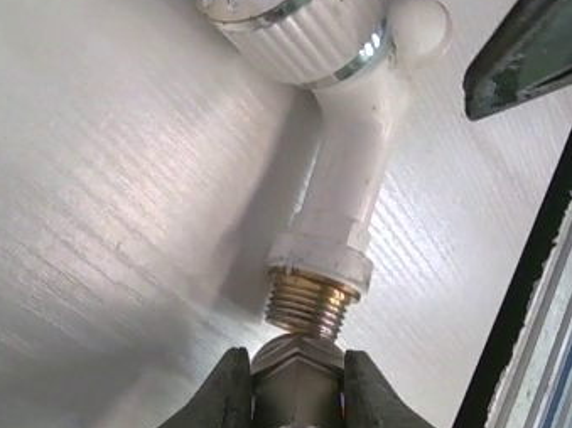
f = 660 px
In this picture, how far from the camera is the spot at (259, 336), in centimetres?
17.6
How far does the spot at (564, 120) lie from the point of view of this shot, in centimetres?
31.7
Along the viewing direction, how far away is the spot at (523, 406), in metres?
0.301
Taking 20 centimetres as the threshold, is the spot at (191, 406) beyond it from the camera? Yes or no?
No
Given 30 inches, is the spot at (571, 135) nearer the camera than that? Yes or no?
Yes
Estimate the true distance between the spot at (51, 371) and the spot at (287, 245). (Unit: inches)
2.4
